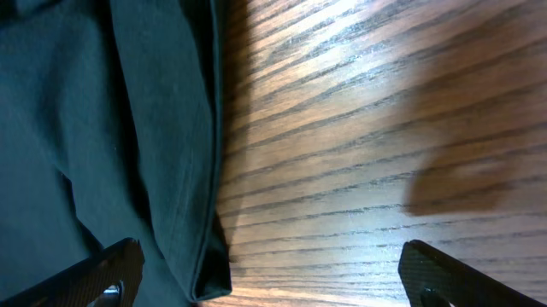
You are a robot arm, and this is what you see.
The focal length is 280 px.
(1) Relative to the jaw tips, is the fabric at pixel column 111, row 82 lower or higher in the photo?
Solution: higher
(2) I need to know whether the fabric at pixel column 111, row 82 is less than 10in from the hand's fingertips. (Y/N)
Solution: Y
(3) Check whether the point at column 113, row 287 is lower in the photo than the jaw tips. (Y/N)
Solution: Y
